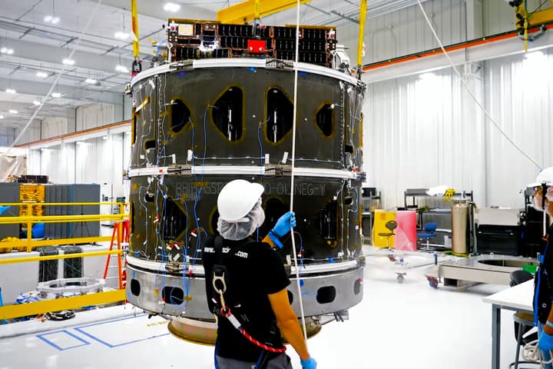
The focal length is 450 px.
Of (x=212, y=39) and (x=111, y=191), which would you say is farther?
(x=111, y=191)

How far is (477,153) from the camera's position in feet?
37.7

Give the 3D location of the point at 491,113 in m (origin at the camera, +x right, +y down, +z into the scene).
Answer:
(5.51, -1.82, 11.45)

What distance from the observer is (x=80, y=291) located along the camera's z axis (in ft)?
20.3

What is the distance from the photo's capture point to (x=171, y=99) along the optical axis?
3.49 m

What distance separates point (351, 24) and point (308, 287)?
39.4ft

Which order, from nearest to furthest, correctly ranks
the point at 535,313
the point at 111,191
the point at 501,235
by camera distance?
the point at 535,313 → the point at 501,235 → the point at 111,191

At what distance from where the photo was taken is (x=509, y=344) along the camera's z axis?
4.66 m

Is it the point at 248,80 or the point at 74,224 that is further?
the point at 74,224

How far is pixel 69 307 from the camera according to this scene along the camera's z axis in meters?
5.47

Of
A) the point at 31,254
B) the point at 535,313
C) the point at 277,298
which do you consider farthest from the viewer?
the point at 31,254

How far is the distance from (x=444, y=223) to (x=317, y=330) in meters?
9.66

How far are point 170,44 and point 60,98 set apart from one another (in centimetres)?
2023

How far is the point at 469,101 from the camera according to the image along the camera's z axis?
1169 cm

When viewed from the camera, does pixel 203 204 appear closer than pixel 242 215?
No

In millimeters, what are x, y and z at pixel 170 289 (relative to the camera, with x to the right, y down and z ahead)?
(-800, 795, 3396)

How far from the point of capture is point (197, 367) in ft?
13.1

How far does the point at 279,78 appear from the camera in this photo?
3404mm

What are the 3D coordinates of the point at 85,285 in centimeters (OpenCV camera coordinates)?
(-285, 151, 668)

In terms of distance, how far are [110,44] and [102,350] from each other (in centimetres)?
1278

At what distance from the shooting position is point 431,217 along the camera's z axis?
41.7ft

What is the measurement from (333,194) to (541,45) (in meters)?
7.78

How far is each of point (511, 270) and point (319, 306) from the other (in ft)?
14.5
